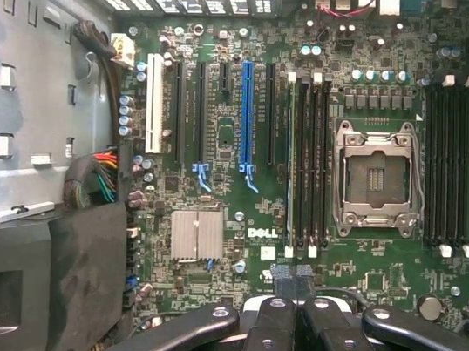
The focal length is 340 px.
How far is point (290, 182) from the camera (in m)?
0.302
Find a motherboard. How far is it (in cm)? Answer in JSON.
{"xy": [278, 135], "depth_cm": 30.9}
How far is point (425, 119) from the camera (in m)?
0.309
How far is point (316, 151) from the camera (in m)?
0.306
